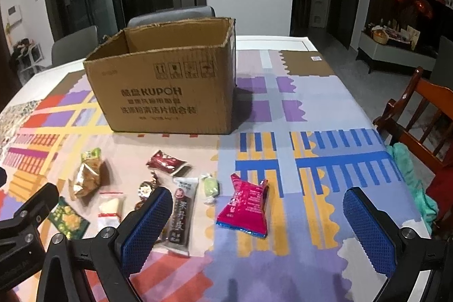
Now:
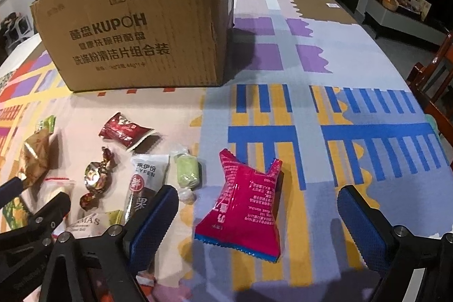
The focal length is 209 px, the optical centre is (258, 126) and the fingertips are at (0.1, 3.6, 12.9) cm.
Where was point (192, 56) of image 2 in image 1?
[211, 115]
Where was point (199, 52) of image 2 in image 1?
[216, 113]
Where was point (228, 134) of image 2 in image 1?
[235, 165]
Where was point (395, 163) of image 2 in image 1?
[348, 180]
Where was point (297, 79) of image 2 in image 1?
[281, 128]
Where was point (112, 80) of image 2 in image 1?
[151, 127]
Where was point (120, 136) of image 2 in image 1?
[165, 165]
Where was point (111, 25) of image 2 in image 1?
[155, 91]
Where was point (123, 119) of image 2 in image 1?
[165, 154]
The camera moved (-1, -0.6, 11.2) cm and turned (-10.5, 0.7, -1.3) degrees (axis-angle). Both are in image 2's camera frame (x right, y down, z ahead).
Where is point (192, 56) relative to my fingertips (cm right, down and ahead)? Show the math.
Same point in image 1: (211, 115)
Lens distortion: too large to triangulate
Estimated depth ~ 18.2 cm
Right of the camera ~ -6.2 cm
Down from the camera ~ -6.6 cm
From the fingertips = (right, down, depth) - fingertips = (-6.2, -6.6, 18.2) - (0.1, 3.6, 12.9) = (-6.3, -10.2, 5.3) cm
Would closing now pinch that exact spot? no
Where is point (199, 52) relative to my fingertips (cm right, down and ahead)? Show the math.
Same point in image 1: (216, 113)
Lens distortion: too large to triangulate
Estimated depth ~ 17.8 cm
Right of the camera ~ -5.4 cm
Down from the camera ~ -6.8 cm
From the fingertips = (right, down, depth) - fingertips = (-5.4, -6.8, 17.8) - (0.1, 3.6, 12.9) = (-5.5, -10.4, 4.9) cm
Would closing now pinch that exact spot? no
